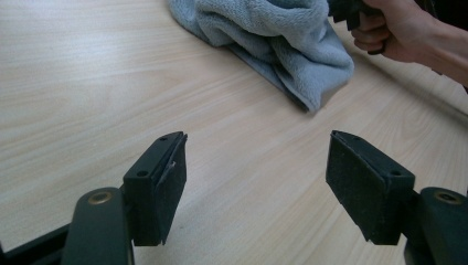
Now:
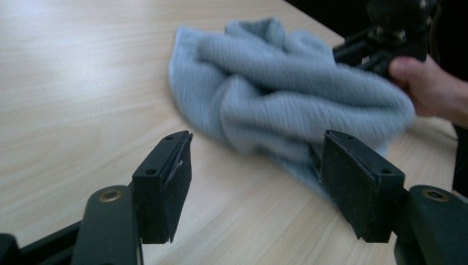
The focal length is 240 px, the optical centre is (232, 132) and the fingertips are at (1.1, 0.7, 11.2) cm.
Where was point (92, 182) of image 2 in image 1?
[102, 139]
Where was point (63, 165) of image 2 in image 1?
[73, 121]
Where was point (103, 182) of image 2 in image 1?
[113, 140]
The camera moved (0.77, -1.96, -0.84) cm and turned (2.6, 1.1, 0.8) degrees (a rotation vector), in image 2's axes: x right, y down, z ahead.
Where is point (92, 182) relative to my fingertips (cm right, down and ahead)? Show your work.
Same point in image 1: (102, 139)
Lens distortion: small
Without the rotation = (102, 139) rotated by (-2.6, -1.1, -0.8) degrees = (96, 152)
Shift in y = 152 − 182 = -30 px
Pixels from centre = 152 − 132 = 20 px
Depth = (focal length × move down − pixels from centre × move ahead) ÷ shift = (240 × (-1.96) − 20 × (-0.84)) ÷ (-30) = (-470.4 − (-16.8)) ÷ (-30) = -453.6 ÷ (-30) = 15.1 cm
Right of the camera = (x − centre x) × depth ÷ focal length = (92 − 232) × 15.1 ÷ 240 = -8.8 cm
Down from the camera = (y − centre y) × depth ÷ focal length = (182 − 132) × 15.1 ÷ 240 = 3.1 cm
From the fingertips = (right, down, depth) − fingertips = (-8.8, 3.1, 15.1) − (1.1, 0.7, 11.2) = (-9.9, 2.4, 3.9) cm
Would closing now pinch that exact spot? no
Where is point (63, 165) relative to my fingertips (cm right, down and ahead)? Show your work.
Same point in image 1: (73, 121)
Lens distortion: small
Without the rotation = (73, 121) rotated by (-2.6, -1.1, -0.8) degrees = (66, 134)
Shift in y = 134 − 165 = -31 px
Pixels from centre = 134 − 132 = 2 px
Depth = (focal length × move down − pixels from centre × move ahead) ÷ shift = (240 × (-1.96) − 2 × (-0.84)) ÷ (-31) = (-470.4 − (-1.68)) ÷ (-31) = -468.72 ÷ (-31) = 15.1 cm
Right of the camera ≈ -10.8 cm
Down from the camera ≈ 2.1 cm
From the fingertips = (right, down, depth) − fingertips = (-10.8, 2.1, 15.1) − (1.1, 0.7, 11.2) = (-11.9, 1.4, 3.9) cm
Would closing now pinch that exact spot? no
